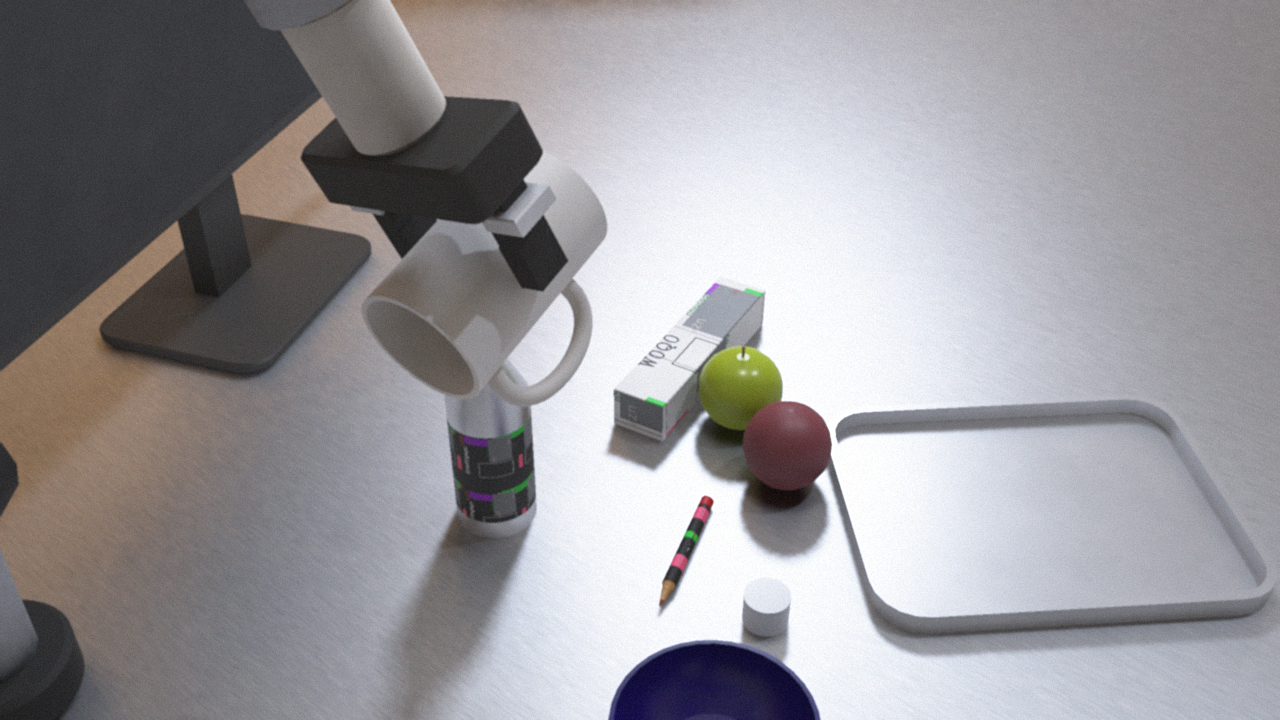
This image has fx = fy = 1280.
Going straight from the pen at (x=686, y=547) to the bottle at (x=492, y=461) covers fifteen centimetres.
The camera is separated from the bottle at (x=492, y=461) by eighty-eight centimetres.
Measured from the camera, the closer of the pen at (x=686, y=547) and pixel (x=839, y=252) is the pen at (x=686, y=547).
